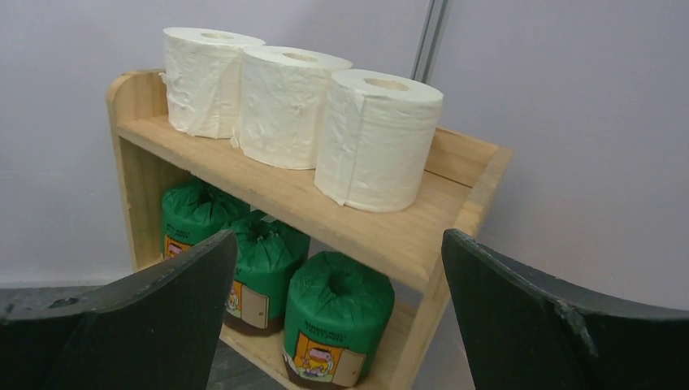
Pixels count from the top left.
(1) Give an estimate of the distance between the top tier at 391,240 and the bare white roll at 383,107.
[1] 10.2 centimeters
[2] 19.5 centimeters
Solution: 1
